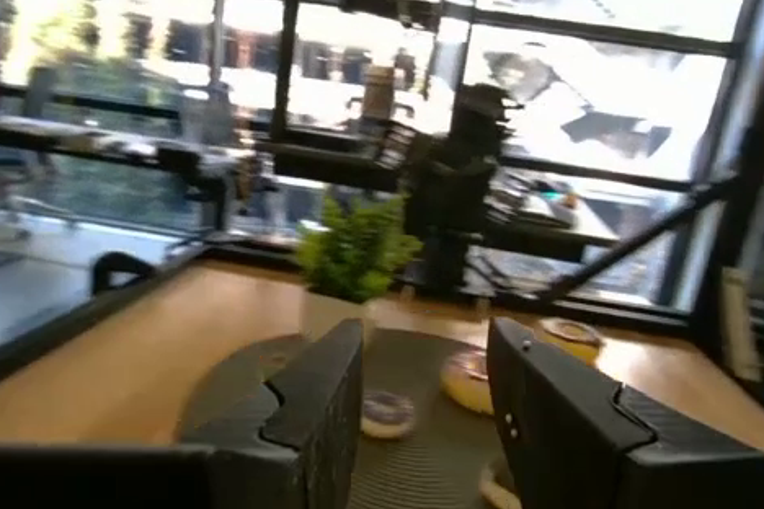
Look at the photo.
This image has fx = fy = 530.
Operator: Going 0.63 meters along the direction the fingers point: short of the donut located at x=466, y=380 still? Return JSON.
Robot: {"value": false}
Operator: Find the left/right offset of the donut located at x=466, y=380 relative to the tips of the gripper. Use meters. A rough figure will do. Return JSON. Use signs: + is right.
Robot: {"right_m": 0.07}
Operator: Compute the up-down displacement of the donut located at x=466, y=380 from the gripper's pointing axis in the gripper's frame. Use meters. A rough figure will do. Return JSON. Count down as positive.
Robot: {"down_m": 0.22}
